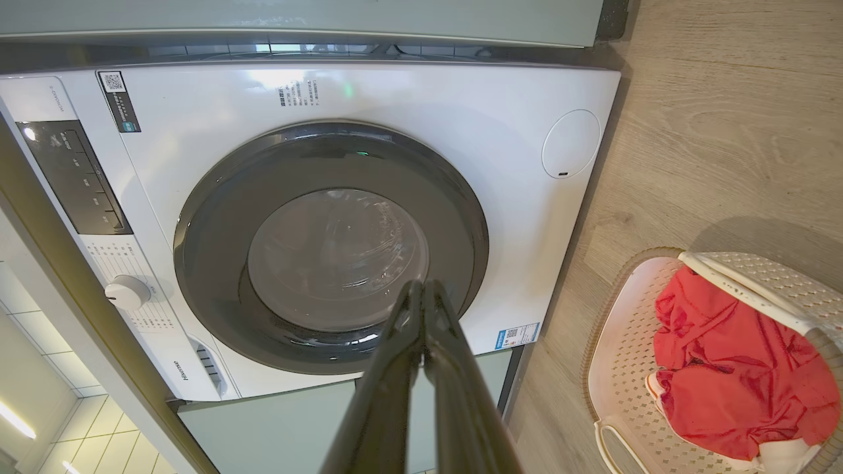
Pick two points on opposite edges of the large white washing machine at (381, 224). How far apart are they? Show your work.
Actual size ≈ 81.2 cm
Edges: (74, 237), (576, 216)
Apparent size = √((576 − 74)² + (237 − 216)²) = 502 px
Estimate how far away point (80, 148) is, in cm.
38.9
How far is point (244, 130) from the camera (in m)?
0.416
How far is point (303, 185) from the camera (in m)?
0.445
